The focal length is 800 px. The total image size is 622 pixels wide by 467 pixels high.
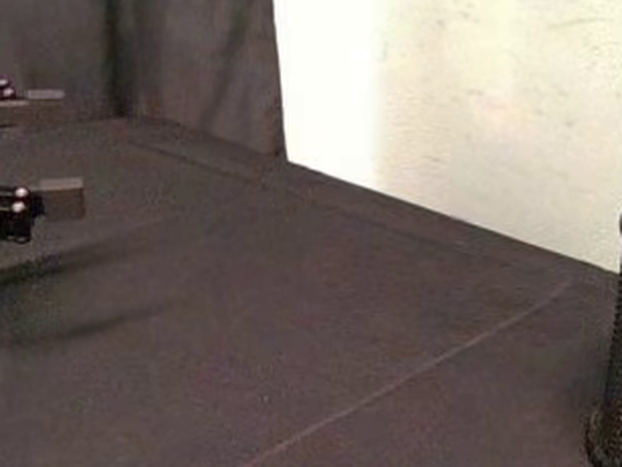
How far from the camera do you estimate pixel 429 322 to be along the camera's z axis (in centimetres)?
42.3

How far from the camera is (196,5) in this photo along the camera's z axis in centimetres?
91.1

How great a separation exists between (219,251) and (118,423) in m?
0.192

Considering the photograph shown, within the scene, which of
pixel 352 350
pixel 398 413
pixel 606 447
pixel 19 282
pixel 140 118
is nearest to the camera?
pixel 606 447

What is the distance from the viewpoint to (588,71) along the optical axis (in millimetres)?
761

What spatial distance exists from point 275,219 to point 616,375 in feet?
1.076

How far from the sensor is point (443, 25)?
902 millimetres

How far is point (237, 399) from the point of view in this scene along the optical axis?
36.4 centimetres

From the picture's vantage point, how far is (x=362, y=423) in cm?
34.1

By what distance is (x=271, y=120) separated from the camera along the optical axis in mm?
948

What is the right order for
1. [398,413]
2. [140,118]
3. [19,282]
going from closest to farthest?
[398,413] → [19,282] → [140,118]

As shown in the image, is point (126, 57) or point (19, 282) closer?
point (19, 282)

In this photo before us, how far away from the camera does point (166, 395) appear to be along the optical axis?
37.1 cm

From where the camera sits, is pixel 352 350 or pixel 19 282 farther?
pixel 19 282

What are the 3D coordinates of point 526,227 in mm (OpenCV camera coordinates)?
(236, -5, 876)

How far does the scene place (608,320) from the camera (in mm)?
411

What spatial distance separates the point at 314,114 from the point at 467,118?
0.300 m

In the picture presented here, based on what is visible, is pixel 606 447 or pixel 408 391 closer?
pixel 606 447

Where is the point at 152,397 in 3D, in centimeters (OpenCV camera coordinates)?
(-7.5, 7.7, 37.0)

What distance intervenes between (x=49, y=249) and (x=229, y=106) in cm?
43.0

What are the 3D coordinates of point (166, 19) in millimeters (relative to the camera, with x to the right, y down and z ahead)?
(-160, -235, 913)

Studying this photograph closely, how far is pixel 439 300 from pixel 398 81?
585 mm

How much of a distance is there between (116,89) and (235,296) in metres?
0.497
